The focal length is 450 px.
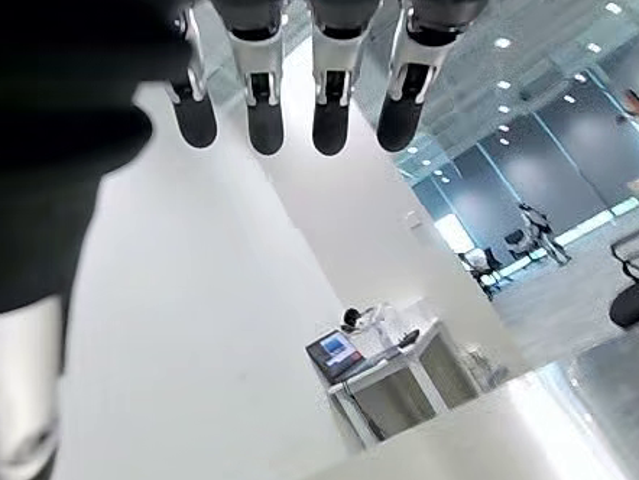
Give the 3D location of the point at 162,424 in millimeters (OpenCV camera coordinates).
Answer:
(-368, 431, 1062)

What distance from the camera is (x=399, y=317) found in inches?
81.02

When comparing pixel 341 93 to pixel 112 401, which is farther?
pixel 112 401

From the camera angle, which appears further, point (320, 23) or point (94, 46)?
point (320, 23)

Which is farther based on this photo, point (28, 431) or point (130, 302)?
point (130, 302)

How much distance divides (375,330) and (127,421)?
1.176 m

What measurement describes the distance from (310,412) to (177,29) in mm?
1661

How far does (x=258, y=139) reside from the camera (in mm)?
194

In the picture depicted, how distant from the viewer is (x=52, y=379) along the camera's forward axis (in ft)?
0.193

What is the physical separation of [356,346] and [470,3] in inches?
76.28

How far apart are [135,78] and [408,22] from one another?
3.66 inches

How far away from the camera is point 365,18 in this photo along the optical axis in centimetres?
12.4

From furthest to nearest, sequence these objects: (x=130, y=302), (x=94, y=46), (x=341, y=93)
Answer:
(x=130, y=302), (x=341, y=93), (x=94, y=46)

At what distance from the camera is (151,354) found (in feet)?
3.733

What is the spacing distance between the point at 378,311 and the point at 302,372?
47.7 cm

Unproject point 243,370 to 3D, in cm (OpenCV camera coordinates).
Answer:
(-23.6, 40.4, 140.9)

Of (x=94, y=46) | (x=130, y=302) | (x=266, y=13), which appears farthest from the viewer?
(x=130, y=302)

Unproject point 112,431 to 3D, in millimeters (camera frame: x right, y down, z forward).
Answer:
(-434, 400, 943)

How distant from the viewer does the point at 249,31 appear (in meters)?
0.127

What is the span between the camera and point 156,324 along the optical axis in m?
1.204

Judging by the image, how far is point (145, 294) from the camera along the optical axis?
1.221 m

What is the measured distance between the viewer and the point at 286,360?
163.8 centimetres

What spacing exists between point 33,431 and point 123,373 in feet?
3.616
